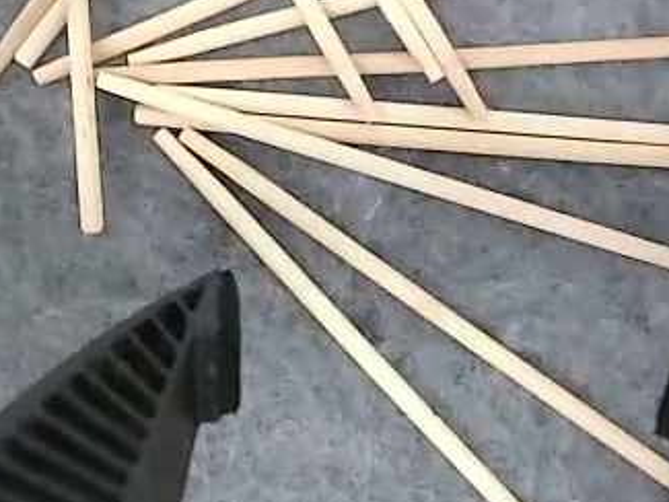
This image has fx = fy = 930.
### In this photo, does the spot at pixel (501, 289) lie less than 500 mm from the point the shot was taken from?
Yes.

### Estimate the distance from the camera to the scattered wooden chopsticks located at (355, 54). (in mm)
242 mm.

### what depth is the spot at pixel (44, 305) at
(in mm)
239 mm.

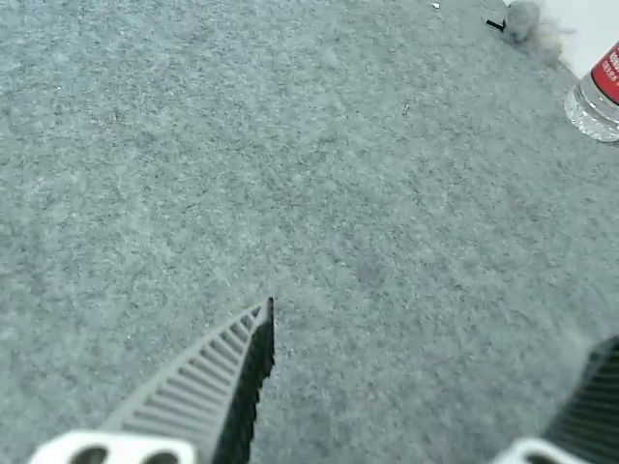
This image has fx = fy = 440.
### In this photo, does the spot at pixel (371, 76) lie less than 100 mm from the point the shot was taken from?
No.

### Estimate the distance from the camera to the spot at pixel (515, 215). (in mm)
228 mm.

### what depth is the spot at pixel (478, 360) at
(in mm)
183 mm.

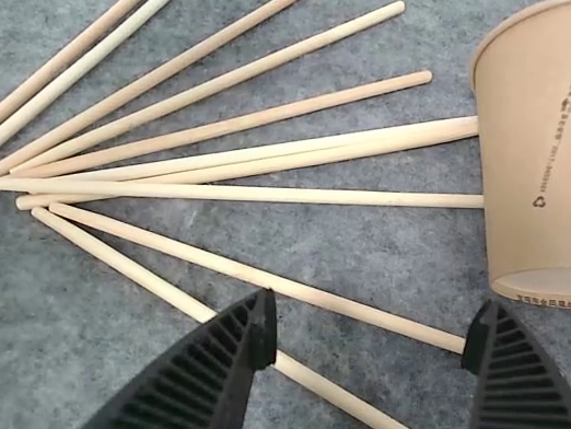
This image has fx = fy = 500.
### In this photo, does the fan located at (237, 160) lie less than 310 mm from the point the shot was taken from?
Yes.

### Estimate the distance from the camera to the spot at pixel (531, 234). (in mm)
139 mm.

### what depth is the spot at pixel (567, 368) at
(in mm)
164 mm.

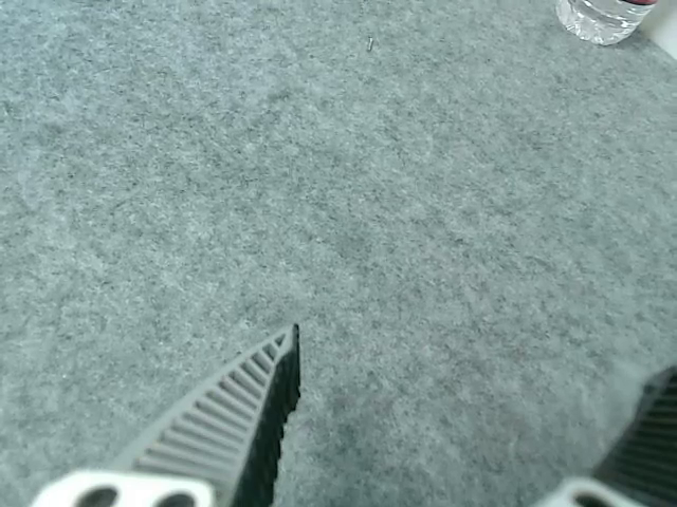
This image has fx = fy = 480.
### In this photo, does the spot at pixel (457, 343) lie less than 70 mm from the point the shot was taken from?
No.

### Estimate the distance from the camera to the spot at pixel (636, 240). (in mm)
202 mm.

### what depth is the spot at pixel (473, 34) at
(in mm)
234 mm.

